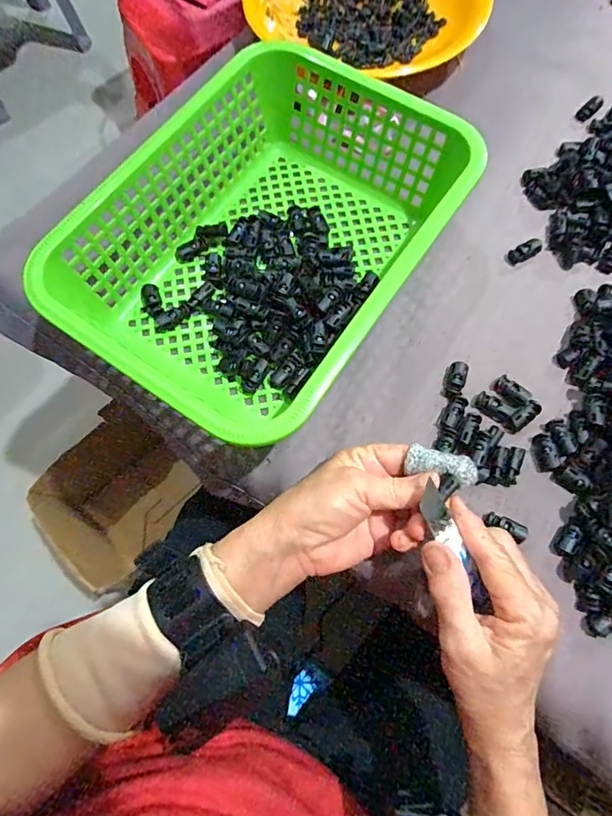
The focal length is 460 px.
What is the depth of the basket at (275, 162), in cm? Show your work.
Edge pixels: (359, 72), (136, 383)
Actual size ≈ 30.0 cm
Size in the image = √((359 - 136)² + (383 - 72)²) = 383 px
Depth = focal length · actual size / size in the image = 460 · 30.0 / 383 = 36.0 cm
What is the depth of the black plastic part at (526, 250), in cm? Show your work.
Edge pixels: (506, 261), (542, 242)
Actual size ≈ 3.5 cm
Size in the image = √((542 - 506)² + (261 - 242)²) = 41 px
Depth = focal length · actual size / size in the image = 460 · 3.5 / 41 = 39.3 cm
